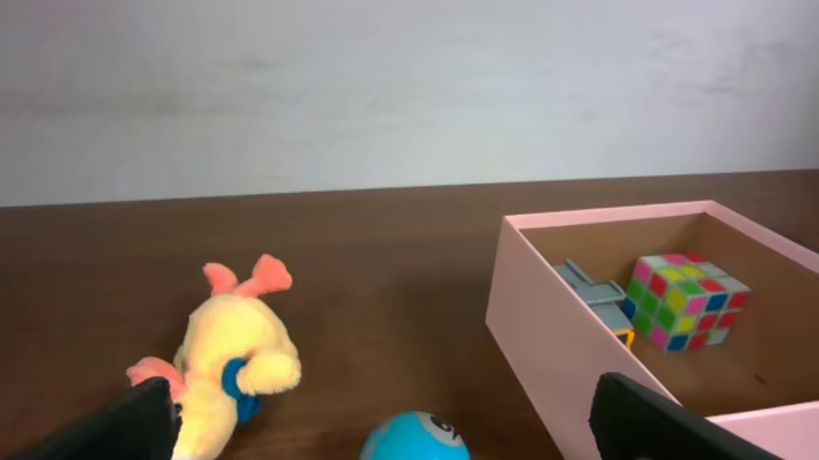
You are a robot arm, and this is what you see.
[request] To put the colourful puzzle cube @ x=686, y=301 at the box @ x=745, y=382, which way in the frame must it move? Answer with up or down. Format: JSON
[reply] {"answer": "down"}
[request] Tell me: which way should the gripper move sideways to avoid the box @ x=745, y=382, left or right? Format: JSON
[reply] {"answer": "left"}
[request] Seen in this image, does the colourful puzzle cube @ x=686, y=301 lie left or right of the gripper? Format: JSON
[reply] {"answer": "right"}
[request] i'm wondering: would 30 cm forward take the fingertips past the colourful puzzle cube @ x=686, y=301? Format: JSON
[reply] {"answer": true}
